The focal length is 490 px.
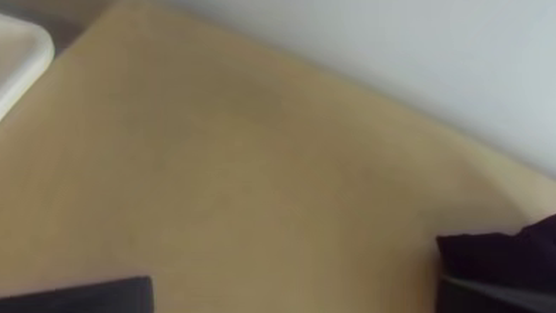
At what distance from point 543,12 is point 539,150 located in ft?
0.847

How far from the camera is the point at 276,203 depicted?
44.9 cm

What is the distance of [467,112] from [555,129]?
16.0 cm

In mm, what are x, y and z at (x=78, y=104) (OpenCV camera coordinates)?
(-197, -52, 452)

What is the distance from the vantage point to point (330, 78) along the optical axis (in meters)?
0.623

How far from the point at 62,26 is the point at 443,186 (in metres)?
0.717

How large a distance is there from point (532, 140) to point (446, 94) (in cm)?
17.9

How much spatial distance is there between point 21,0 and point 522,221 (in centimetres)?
92.5

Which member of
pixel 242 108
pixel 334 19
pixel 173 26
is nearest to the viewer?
pixel 242 108

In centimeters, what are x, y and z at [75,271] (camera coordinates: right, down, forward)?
(-15.1, 8.5, 33.6)

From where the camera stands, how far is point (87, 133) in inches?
16.94

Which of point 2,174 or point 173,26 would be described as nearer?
point 2,174

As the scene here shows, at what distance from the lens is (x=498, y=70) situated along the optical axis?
0.689 meters

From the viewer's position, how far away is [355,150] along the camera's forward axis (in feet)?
1.764

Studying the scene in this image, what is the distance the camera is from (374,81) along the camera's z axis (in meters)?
0.759

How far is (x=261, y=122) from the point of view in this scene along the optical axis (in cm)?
51.7

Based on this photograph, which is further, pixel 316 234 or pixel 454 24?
pixel 454 24

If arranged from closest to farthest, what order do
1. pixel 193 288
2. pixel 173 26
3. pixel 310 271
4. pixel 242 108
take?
pixel 193 288, pixel 310 271, pixel 242 108, pixel 173 26

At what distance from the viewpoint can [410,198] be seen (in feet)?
1.679

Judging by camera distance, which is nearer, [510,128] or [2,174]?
[2,174]

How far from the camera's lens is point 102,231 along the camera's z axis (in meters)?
0.367

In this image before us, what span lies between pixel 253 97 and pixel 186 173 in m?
0.147

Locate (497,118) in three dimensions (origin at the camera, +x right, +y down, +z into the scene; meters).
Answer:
(0.358, -0.064, 0.742)
